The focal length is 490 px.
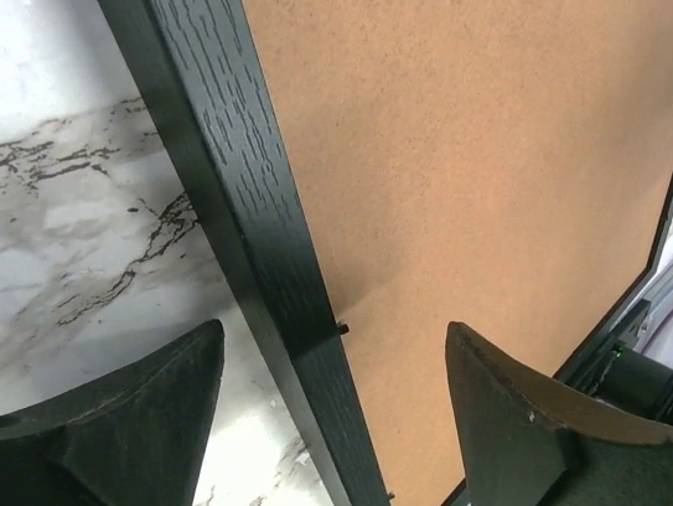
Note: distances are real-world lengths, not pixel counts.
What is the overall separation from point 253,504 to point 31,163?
157mm

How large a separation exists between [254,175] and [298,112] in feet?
0.072

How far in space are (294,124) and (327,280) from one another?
51 millimetres

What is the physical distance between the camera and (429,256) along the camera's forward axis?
18.6 cm

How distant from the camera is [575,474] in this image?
5.9cm

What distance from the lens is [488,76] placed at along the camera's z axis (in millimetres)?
169

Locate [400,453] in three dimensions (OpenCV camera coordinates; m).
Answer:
(0.031, 0.097, 0.230)

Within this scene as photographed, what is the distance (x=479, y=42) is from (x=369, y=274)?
0.085 m

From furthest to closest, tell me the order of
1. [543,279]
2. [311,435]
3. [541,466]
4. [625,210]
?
[625,210] > [543,279] > [311,435] > [541,466]

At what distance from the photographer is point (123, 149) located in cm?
11.5

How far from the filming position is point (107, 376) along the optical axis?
0.099 metres

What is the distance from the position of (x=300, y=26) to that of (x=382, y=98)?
3.4 centimetres

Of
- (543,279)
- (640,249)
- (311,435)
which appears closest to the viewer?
(311,435)

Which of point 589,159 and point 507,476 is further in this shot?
point 589,159

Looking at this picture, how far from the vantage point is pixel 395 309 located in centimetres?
18.5

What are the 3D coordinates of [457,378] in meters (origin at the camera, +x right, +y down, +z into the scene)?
(0.032, 0.033, 0.125)

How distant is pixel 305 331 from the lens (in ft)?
0.482

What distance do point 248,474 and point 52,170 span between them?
0.441 feet

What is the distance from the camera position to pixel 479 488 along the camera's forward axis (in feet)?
0.342

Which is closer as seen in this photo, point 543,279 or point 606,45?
point 606,45

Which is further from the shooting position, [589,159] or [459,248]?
[589,159]

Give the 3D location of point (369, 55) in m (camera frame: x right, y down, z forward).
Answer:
(0.009, -0.054, 0.133)

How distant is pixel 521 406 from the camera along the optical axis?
0.080m
